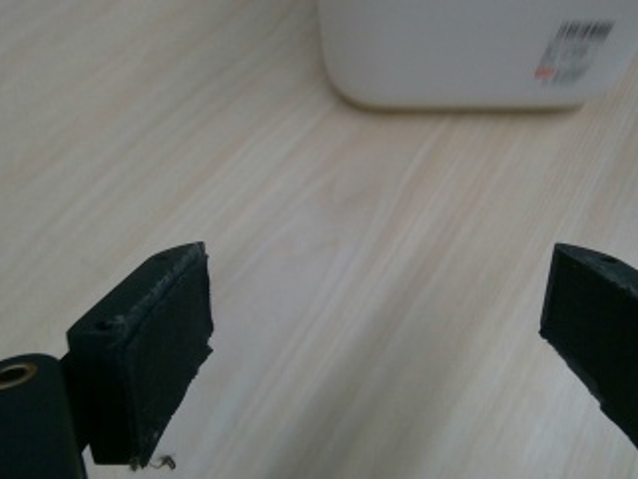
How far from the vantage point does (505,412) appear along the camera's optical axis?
0.174 meters

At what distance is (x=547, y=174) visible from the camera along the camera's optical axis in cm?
22.8

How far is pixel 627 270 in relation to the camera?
80 millimetres

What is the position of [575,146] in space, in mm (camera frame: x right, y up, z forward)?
(144, 52, 235)

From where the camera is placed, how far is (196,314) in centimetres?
9.1

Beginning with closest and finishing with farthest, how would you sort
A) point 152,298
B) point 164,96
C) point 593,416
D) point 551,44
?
1. point 152,298
2. point 593,416
3. point 551,44
4. point 164,96

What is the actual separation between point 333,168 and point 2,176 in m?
0.189

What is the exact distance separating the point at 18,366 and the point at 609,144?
27.7cm

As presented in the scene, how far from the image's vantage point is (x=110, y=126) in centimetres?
26.7

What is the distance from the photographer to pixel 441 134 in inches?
9.68

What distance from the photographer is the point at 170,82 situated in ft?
0.923

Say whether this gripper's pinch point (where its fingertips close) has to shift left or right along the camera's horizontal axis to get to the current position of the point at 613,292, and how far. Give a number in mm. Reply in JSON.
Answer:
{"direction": "right", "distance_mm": 39}

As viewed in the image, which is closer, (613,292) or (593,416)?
(613,292)

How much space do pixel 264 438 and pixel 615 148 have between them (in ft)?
0.775

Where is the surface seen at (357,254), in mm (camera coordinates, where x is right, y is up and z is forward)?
(20, -7, 214)

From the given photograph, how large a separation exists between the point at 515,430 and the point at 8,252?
25.6 cm

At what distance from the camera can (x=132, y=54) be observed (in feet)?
0.975

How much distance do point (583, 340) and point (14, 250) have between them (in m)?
0.255

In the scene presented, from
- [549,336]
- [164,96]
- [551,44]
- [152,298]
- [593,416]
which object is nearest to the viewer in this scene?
[152,298]

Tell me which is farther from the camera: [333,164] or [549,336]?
[333,164]

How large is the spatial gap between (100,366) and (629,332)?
0.087 meters

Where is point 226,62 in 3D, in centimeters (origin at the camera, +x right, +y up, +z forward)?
(-6.1, 11.6, 28.8)

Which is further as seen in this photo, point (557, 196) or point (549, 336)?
point (557, 196)

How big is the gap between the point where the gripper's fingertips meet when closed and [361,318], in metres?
0.090

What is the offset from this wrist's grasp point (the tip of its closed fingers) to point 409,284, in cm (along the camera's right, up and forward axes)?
(2.8, -1.4, 9.1)

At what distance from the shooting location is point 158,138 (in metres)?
0.259

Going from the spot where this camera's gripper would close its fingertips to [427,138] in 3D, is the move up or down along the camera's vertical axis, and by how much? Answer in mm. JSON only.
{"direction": "up", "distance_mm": 65}
